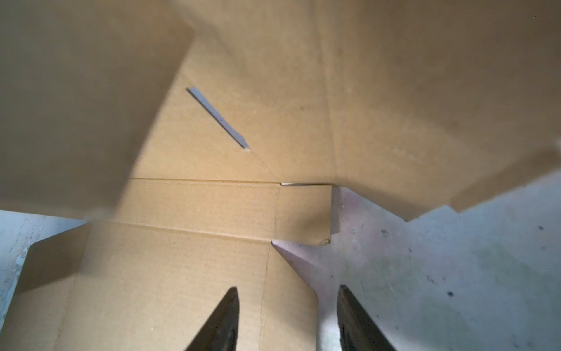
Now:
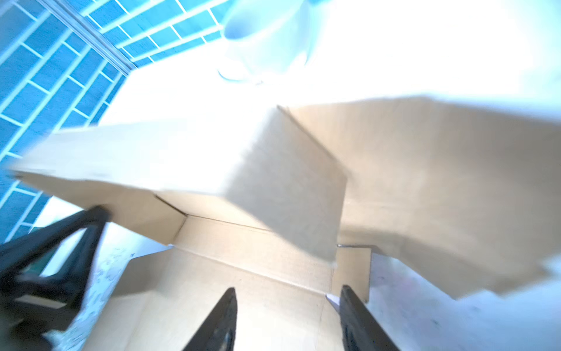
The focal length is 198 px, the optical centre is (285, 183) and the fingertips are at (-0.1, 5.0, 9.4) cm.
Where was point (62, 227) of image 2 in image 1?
out of view
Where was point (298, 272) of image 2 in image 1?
[239, 222]
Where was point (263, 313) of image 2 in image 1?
[203, 274]
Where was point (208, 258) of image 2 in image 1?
[135, 225]
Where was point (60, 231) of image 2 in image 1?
out of view
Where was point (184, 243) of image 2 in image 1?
[104, 212]
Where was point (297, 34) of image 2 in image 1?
out of view
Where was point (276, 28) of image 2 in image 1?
out of view
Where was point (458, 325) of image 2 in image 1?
[406, 227]
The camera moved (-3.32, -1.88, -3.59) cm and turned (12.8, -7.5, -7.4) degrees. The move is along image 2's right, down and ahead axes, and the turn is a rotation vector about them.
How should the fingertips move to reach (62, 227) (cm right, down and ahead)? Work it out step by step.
Match in image 1: out of view, so can't triangulate
Depth by eye ≈ 15.6 cm
Right of the camera ≈ -17.7 cm
Down from the camera ≈ 3.2 cm
Offset = (right, down, depth) - fingertips = (-17.7, 3.2, 15.6) - (-0.1, 5.0, 9.4) = (-17.6, -1.8, 6.2) cm
Between the fingers? no
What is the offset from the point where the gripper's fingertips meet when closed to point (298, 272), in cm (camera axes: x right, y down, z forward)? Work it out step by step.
Match in image 1: (239, 222)
Lens distortion: small
Corrected for the turn = (239, 222) rotated by (-12.8, 7.5, 7.4) degrees = (256, 264)
Disparity in x = 256 - 298 = -42 px
Pixels from centre = 256 - 285 = -29 px
Depth = (focal length · move right - pixels from centre · move ahead) / disparity = (198 · (-3.32) - (-29) · (-3.59)) / (-42) = (-657.36 - 104.11) / (-42) = -761.47 / (-42) = 18.1 cm
Right of the camera ≈ 1.2 cm
Down from the camera ≈ 7.6 cm
Offset = (right, down, depth) - fingertips = (1.2, 7.6, 18.1) - (-0.1, 5.0, 9.4) = (1.3, 2.6, 8.7) cm
Between the fingers? no
